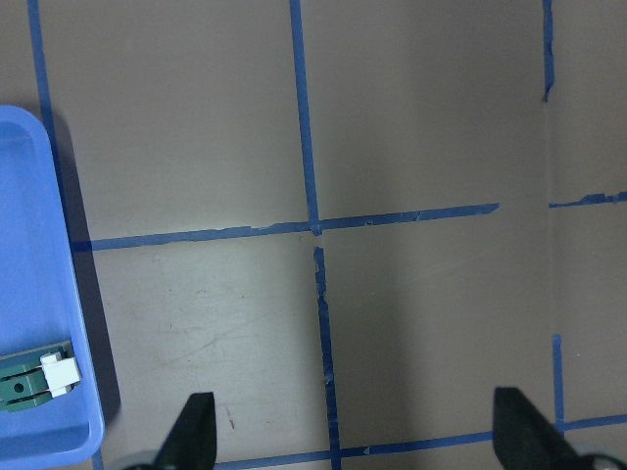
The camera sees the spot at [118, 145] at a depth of 41.4 centimeters.
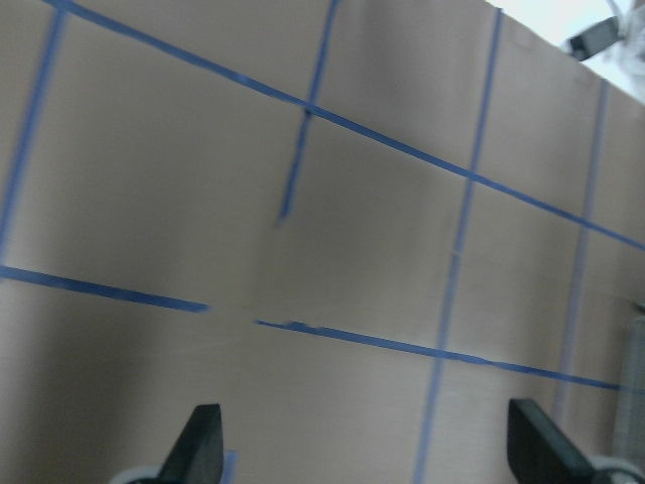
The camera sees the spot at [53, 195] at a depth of 40.8 centimeters.
